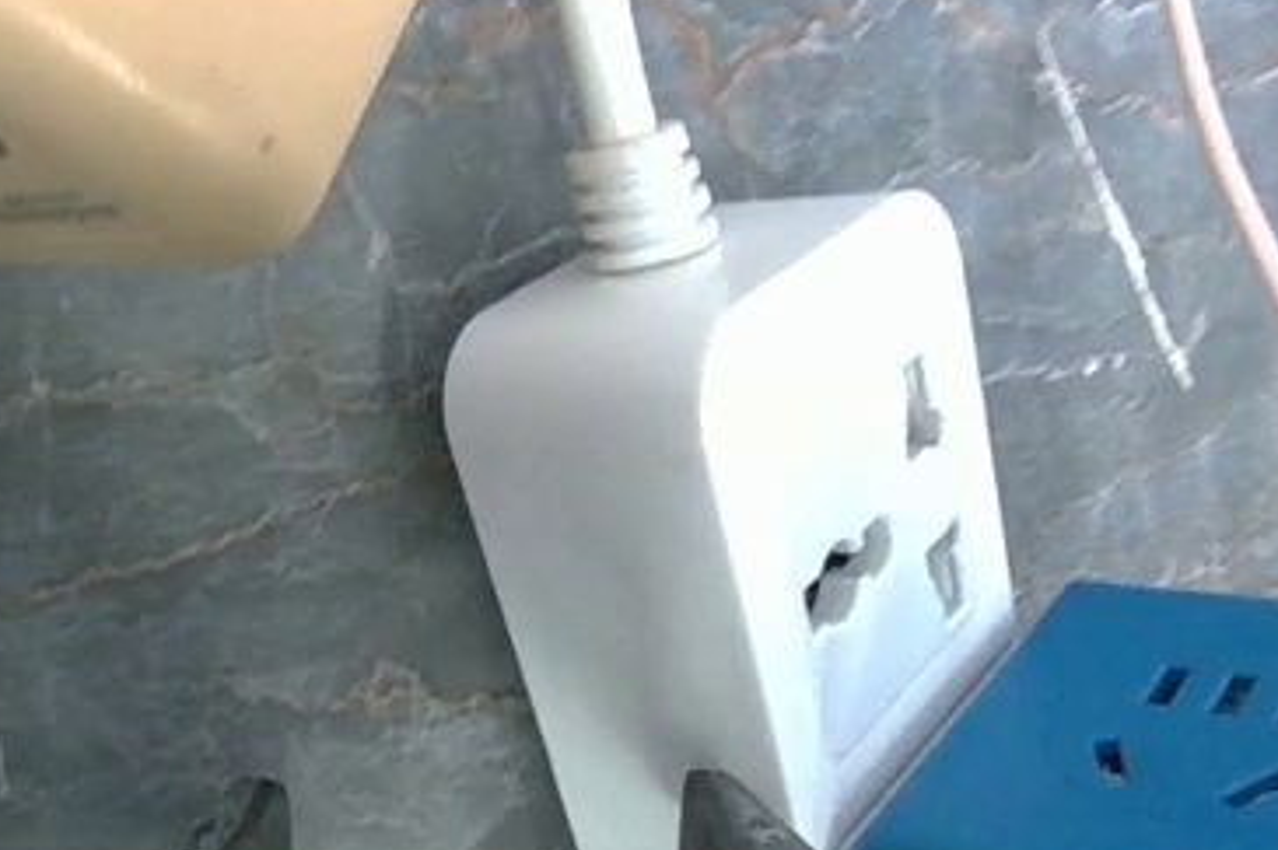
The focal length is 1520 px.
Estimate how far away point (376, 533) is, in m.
0.157
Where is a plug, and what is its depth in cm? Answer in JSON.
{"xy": [719, 431], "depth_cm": 12.9}
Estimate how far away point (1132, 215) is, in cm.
22.4
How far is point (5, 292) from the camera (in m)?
0.130
